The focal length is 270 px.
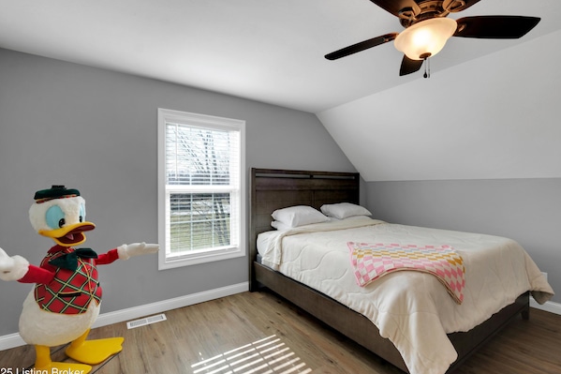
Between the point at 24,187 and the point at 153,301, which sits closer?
the point at 24,187

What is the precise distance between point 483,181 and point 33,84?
14.9 ft

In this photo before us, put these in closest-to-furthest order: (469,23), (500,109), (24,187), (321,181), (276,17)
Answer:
(469,23) → (276,17) → (24,187) → (500,109) → (321,181)

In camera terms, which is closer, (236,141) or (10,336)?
(10,336)

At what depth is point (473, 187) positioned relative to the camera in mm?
3235

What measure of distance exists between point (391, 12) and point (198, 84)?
207 cm

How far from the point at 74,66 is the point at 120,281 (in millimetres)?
1947

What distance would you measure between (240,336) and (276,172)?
6.17 feet

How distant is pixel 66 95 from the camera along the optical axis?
2.26 metres

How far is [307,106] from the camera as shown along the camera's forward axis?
11.6ft

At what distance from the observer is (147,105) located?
262cm

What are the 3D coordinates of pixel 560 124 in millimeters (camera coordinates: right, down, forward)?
(2419, -541, 2335)

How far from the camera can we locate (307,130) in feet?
12.5

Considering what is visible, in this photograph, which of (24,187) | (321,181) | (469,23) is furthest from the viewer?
(321,181)

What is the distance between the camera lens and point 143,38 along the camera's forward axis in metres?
1.97

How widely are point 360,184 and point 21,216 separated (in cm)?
413

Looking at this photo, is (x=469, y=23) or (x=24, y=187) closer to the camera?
(x=469, y=23)

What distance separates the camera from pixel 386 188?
420cm

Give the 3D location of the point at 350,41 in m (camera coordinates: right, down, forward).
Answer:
(0.53, -1.09, 2.03)

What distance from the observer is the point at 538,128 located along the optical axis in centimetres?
246

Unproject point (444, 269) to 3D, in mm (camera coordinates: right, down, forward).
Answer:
(1017, 512, 1659)

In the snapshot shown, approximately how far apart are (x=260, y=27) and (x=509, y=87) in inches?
85.9

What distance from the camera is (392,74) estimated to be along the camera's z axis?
260 cm
